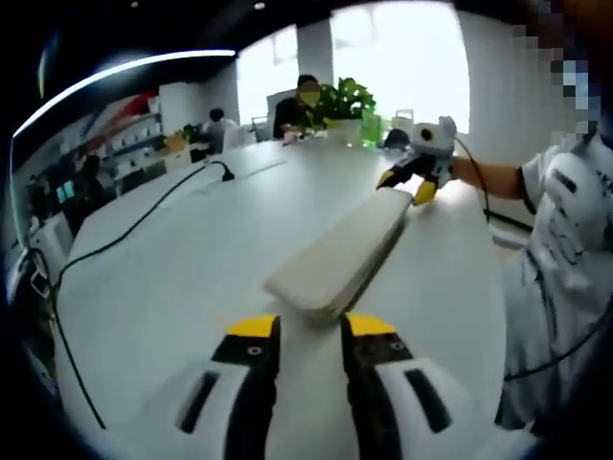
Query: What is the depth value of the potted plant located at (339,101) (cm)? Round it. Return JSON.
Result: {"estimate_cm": 85}
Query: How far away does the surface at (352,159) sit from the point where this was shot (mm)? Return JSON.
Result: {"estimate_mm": 618}
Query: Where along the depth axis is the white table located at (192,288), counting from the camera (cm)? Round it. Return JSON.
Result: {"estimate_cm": 17}
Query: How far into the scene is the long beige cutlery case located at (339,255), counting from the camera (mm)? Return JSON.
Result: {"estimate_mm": 168}
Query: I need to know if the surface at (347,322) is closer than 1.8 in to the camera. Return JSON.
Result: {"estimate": false}
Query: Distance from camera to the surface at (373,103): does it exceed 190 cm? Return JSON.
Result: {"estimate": false}
